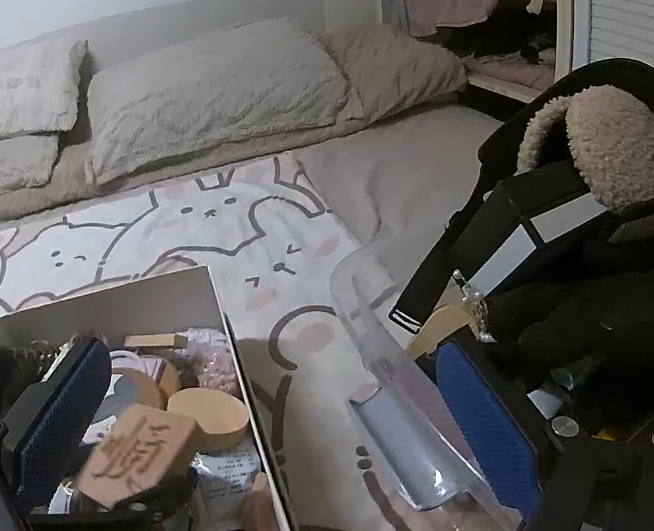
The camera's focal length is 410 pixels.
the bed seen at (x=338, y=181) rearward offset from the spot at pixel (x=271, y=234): 11.2 cm
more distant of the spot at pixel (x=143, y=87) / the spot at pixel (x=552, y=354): the spot at pixel (x=143, y=87)
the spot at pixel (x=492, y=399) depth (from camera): 8.9 cm
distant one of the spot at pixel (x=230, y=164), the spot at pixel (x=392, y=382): the spot at pixel (x=230, y=164)
